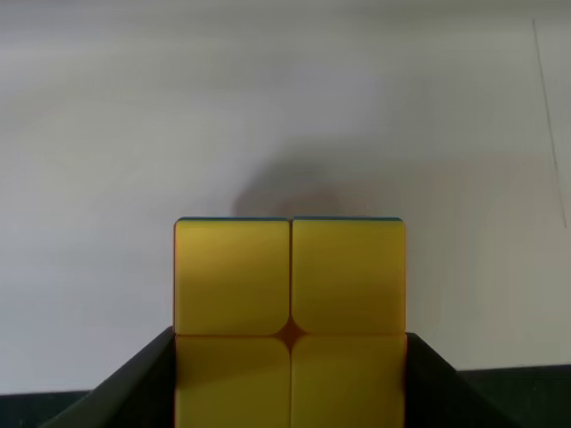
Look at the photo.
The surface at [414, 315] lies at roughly 14 centimetres from the camera.
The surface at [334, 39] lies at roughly 17 centimetres from the camera.
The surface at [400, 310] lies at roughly 8 centimetres from the camera.
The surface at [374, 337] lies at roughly 8 centimetres from the camera.
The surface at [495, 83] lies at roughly 16 centimetres from the camera.
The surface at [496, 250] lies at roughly 15 centimetres from the camera.
